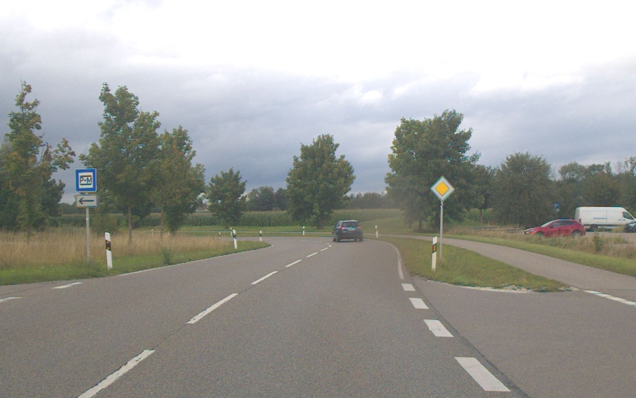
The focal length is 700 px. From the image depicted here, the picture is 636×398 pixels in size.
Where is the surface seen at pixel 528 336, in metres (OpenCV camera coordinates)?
(2.81, 1.75, 9.36)

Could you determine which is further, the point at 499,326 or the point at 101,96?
the point at 101,96

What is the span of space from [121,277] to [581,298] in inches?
403

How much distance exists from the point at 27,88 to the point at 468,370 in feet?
78.2

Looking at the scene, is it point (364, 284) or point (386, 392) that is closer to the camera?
point (386, 392)

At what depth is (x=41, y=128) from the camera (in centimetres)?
2713

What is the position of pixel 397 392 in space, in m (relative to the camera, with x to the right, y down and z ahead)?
(0.71, 1.64, 6.20)

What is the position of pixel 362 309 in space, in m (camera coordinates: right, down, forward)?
(0.74, 1.77, 11.72)

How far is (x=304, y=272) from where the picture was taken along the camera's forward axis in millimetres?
19055

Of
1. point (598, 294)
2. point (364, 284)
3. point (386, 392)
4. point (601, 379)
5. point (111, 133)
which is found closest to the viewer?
point (386, 392)

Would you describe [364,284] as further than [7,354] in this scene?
Yes

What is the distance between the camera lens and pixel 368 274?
61.6 feet

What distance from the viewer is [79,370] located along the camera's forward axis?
669 cm

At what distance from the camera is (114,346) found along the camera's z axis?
26.1ft

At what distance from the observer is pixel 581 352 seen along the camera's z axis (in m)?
8.27

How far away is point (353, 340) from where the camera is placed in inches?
339

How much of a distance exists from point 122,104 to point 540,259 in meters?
19.8

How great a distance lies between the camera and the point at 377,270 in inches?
797

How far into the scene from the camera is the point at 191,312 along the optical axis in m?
10.7

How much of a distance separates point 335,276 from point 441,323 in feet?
25.5

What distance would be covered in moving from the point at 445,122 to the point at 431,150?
149 inches

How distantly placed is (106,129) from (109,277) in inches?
697

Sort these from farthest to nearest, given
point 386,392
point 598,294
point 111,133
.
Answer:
point 111,133, point 598,294, point 386,392
